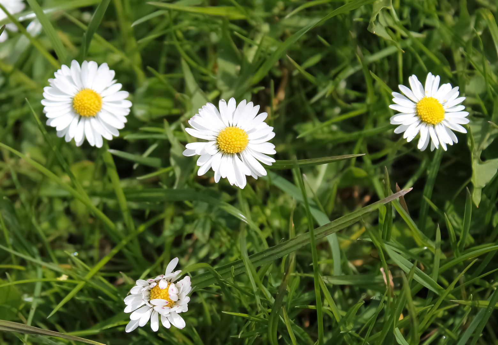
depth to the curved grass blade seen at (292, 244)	11.8 centimetres.
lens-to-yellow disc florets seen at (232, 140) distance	12.3 centimetres.
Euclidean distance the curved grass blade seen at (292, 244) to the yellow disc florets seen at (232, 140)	3.0 centimetres.
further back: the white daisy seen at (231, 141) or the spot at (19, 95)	The spot at (19, 95).
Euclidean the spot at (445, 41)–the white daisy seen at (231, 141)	7.9 centimetres.
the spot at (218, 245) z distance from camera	14.4 centimetres.
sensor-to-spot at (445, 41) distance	15.1 centimetres.
